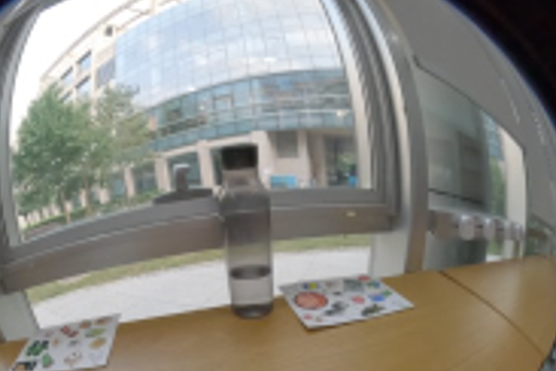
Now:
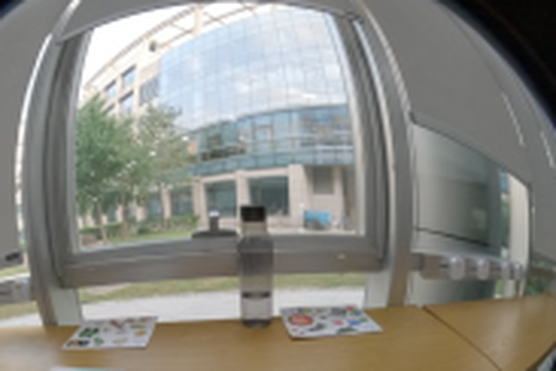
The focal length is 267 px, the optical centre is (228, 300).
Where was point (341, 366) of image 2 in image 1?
[386, 366]
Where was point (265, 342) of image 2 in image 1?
[273, 339]
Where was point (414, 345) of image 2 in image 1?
[454, 323]
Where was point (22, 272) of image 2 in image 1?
out of view
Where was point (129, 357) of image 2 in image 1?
out of view
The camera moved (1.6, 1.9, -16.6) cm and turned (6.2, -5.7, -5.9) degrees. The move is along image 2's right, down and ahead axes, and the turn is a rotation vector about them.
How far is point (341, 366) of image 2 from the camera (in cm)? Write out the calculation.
Match in image 1: (386, 366)
Lens distortion: too large to triangulate
Estimated depth ~ 40.9 cm
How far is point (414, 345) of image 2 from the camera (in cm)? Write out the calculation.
Match in image 1: (454, 323)
Lens distortion: too large to triangulate
Estimated depth ~ 43.1 cm
